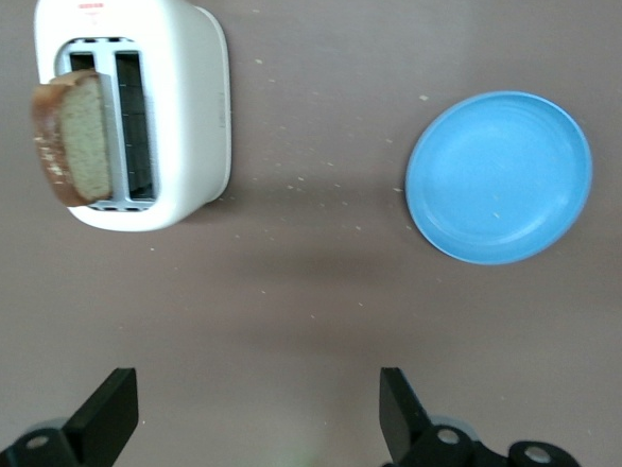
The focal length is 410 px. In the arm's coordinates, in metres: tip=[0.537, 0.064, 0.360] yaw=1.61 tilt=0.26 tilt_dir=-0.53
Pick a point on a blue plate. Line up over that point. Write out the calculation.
Blue plate: pixel (498, 184)
Where the gripper would land: (319, 181)
Gap right in the image ≈ 0.210 m
Gap up in the image ≈ 0.001 m
Image right, in the arm's axes = (cos(yaw), sin(yaw)) = (cos(1.61), sin(1.61)) = (-0.039, 0.999)
Image up, in the arm's axes = (-sin(yaw), cos(yaw)) = (-0.999, -0.039)
Move = gap right × image right + gap up × image up = 0.210 × (-0.039, 0.999) + 0.001 × (-0.999, -0.039) = (-0.009, 0.210) m
New position = tip + move = (0.537, 0.064) + (-0.009, 0.210) = (0.528, 0.274) m
Length of the move = √((-0.009)² + 0.210²) = 0.210 m
Lined up before the move (within 0.02 m)? 0.210 ≥ 0.02, so no
